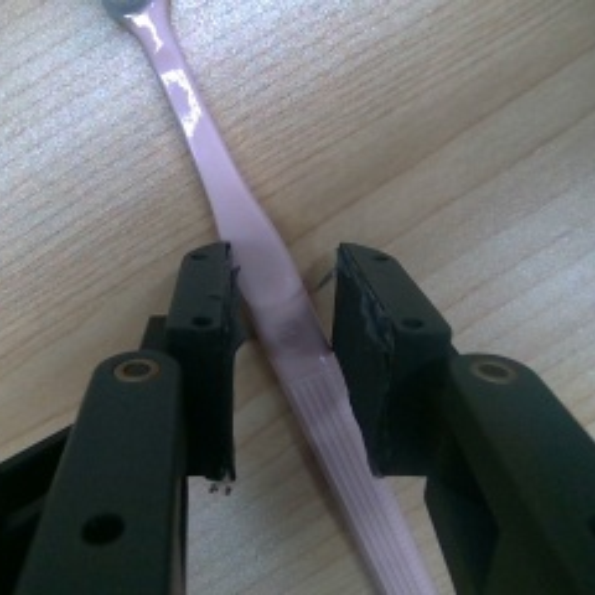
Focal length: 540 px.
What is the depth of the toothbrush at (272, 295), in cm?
10.4
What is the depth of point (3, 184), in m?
0.103
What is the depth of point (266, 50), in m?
0.099
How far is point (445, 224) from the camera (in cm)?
11.0
